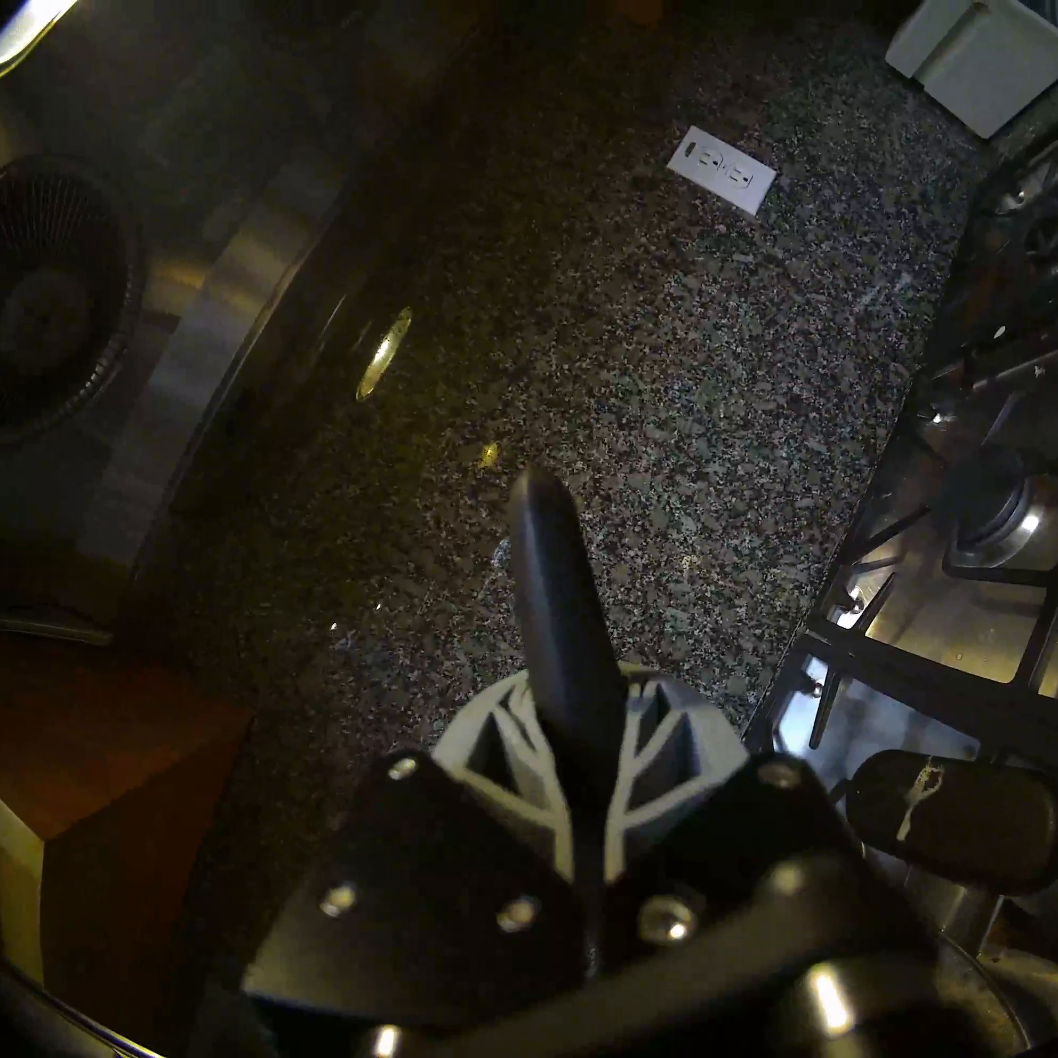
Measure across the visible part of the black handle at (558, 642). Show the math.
Actual size ≈ 1.8 cm
Opposite edges: (523, 653), (607, 629)
Size in pixels = √((607 − 523)² + (653 − 629)²) = 87 px
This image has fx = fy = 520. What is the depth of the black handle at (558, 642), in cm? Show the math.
Depth = focal length × actual size / size in pixels = 520 × 1.8 / 87 = 10.8 cm
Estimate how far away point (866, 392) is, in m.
0.553
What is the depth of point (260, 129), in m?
0.376
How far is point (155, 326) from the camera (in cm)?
39.0
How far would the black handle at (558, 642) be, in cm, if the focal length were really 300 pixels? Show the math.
Depth = focal length × actual size / size in pixels = 300 × 1.8 / 87 = 6.2 cm
